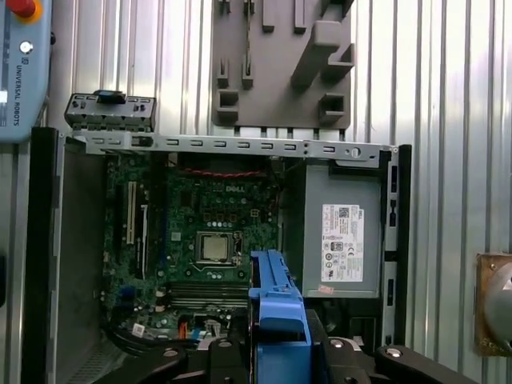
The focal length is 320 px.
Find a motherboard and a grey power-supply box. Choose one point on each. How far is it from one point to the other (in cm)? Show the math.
Motherboard: at (200, 231), depth ≈ 44.3 cm
Grey power-supply box: at (339, 231), depth ≈ 31.7 cm
Gap in the image plane ≈ 16.2 cm
Depth gap = 44.3 - 31.7 = 12.6 cm
Straight-line distance = √(gap in the image plane² + depth gap²) = √(16.2² + 12.6²) = 20.5 cm
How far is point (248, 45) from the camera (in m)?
0.456
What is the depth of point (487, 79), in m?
0.498
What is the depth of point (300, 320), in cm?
12.0
